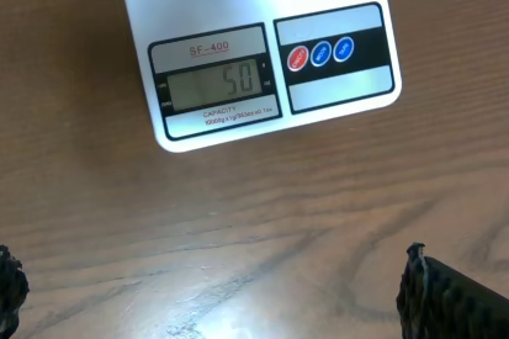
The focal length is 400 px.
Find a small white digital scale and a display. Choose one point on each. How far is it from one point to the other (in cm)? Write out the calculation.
Small white digital scale: at (263, 32), depth ~ 22.7 cm
Display: at (227, 81), depth ~ 22.5 cm
Offset in the image plane ~ 3.5 cm
Depth offset = 22.7 - 22.5 = 0.2 cm
Total distance = sqrt(offset in the image plane**2 + depth offset**2) = sqrt(3.5**2 + 0.2**2) = 3.5 cm
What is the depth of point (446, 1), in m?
0.27
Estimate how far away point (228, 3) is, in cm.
22.4
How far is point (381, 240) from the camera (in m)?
0.25
